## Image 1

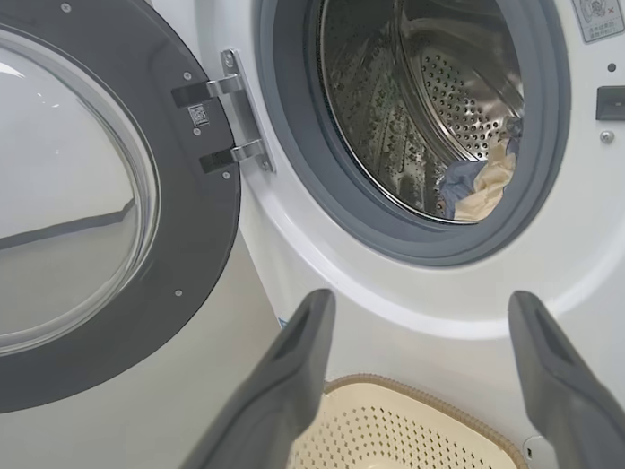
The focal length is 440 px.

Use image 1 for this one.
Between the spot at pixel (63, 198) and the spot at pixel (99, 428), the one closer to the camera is the spot at pixel (63, 198).
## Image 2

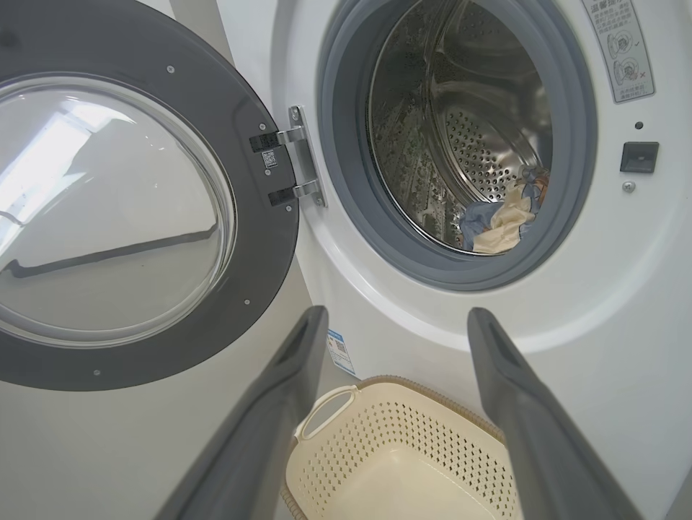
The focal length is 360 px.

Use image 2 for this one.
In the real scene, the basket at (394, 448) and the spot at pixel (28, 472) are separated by 69.7 cm, point to point.
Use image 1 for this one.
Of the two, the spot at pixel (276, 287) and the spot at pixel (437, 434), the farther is the spot at pixel (276, 287).
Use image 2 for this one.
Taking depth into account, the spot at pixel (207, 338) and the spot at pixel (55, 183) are 25.0 cm apart.
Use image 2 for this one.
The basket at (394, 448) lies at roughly 57.9 cm from the camera.
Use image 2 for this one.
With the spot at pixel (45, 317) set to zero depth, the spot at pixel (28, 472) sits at 23.9 cm.
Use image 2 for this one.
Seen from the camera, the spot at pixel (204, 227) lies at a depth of 47.8 cm.
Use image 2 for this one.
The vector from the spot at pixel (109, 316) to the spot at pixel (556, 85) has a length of 54.4 cm.
